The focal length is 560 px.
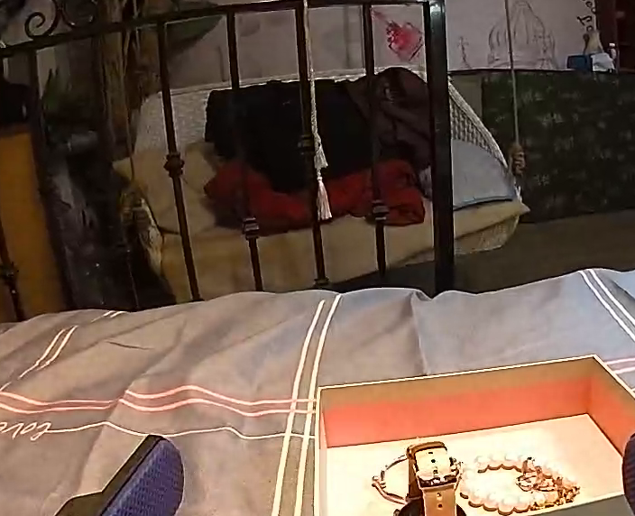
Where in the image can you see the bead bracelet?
[510,481]

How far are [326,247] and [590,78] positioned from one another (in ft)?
5.863

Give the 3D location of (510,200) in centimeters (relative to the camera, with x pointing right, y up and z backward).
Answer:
(55.5, 16.9, -152.9)

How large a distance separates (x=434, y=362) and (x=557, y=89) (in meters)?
2.324

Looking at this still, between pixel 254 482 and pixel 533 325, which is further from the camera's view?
pixel 533 325

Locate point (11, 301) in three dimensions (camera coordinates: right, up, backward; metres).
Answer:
(-0.558, -0.072, -0.893)

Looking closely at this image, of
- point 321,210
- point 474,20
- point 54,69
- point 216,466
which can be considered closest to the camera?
point 216,466

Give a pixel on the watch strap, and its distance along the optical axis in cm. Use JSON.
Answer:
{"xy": [438, 485], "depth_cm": 25.0}

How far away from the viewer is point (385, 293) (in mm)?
607

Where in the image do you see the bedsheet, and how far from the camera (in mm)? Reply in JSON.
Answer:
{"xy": [198, 481], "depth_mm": 330}

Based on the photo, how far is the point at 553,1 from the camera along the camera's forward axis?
262.1 centimetres

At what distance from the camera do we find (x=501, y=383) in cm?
35.9

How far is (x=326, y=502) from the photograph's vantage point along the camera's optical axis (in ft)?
0.943

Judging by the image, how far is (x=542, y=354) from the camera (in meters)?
0.449

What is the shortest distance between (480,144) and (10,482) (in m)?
1.688

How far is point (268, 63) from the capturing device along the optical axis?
249.0cm

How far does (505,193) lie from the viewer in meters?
1.537

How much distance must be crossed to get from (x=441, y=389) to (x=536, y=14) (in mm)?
2880

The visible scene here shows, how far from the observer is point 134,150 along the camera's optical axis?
1688mm
